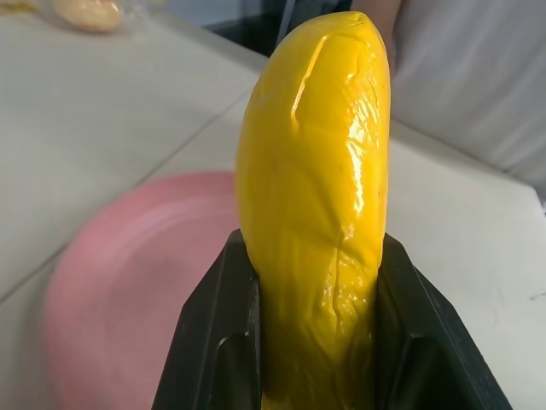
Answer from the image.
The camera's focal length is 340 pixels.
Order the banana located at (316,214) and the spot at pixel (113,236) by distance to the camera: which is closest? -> The banana located at (316,214)
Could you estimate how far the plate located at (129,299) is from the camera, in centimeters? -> About 19 centimeters
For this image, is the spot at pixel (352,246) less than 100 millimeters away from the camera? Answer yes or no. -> Yes
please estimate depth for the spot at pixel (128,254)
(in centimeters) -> About 20 centimeters
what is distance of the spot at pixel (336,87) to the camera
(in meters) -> About 0.07 meters
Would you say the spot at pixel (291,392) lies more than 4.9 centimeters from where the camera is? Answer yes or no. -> Yes
